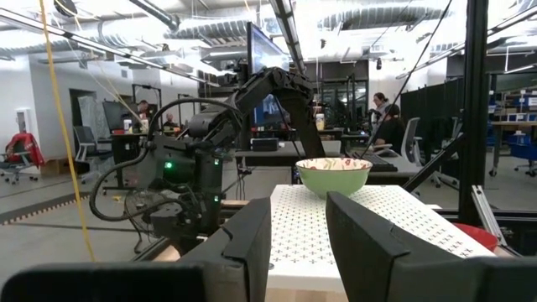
| required lateral move for the bowl @ (329, 174) | right |
| fingertips to the bowl @ (329, 174) along approach axis | 26.1 centimeters |
